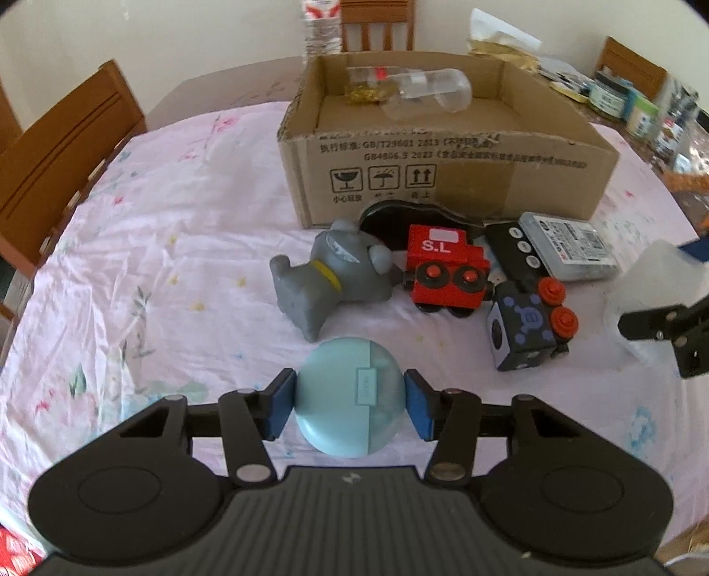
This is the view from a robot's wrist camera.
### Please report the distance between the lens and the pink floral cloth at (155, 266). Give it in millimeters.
223 mm.

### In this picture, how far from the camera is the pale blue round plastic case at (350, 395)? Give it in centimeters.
13.4 cm.

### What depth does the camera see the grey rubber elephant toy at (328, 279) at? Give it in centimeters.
17.2 cm.

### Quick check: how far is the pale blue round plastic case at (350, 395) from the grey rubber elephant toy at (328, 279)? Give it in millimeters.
63 mm.

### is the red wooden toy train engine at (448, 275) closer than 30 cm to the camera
Yes.

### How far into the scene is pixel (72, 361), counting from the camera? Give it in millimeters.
180 mm.

